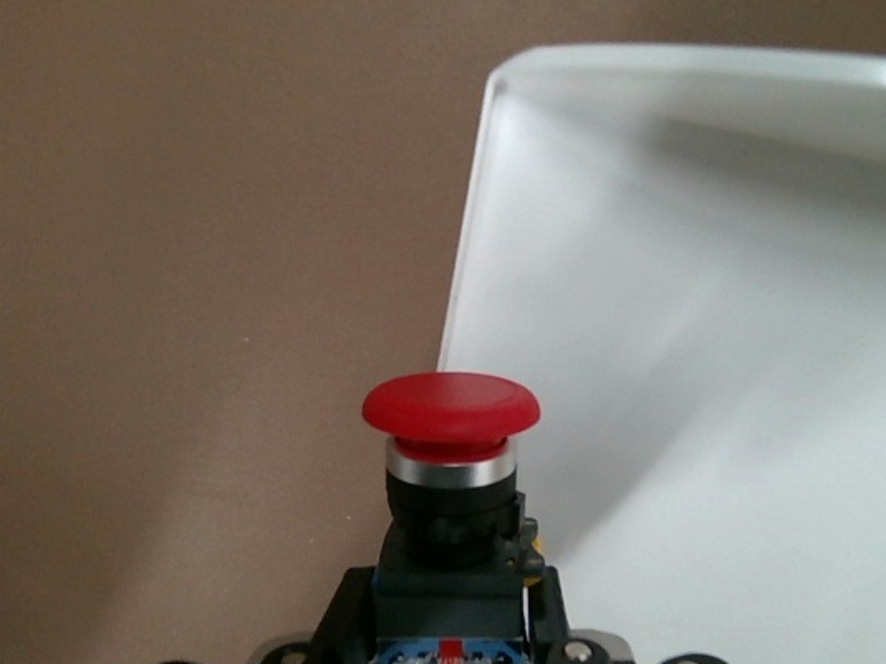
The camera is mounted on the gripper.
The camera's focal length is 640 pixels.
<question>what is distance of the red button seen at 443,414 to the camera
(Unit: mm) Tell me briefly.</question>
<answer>From the lens, the red button seen at 443,414 is about 136 millimeters away.</answer>
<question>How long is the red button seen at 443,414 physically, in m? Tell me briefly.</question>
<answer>The real-world length of the red button seen at 443,414 comes to approximately 0.038 meters.</answer>
